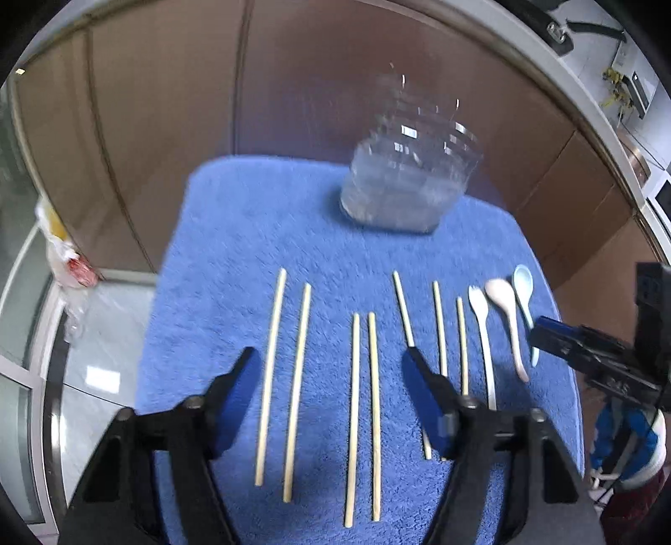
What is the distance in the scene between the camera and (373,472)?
163 millimetres

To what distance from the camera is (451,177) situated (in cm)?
24.3

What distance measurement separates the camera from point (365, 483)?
158 millimetres

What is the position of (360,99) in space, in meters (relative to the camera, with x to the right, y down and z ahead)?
(0.037, -0.242, 0.277)

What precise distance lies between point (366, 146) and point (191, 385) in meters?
0.268

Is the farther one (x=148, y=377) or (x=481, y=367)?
(x=481, y=367)

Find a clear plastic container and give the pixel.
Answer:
(409, 185)

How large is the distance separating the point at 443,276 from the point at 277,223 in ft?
0.669

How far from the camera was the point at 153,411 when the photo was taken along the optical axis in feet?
0.485

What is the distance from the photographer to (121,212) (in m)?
0.390

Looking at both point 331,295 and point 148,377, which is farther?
point 331,295

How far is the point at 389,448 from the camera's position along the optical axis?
0.178 meters

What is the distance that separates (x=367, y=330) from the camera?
0.233 meters

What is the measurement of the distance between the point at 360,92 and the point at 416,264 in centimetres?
23.6

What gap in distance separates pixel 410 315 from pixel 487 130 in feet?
1.055

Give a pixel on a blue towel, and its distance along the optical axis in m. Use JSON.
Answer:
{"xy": [260, 235], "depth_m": 0.264}

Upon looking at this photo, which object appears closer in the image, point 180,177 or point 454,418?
point 454,418

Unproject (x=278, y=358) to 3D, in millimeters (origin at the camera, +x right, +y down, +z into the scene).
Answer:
(-44, 62, 201)

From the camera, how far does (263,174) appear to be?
318mm
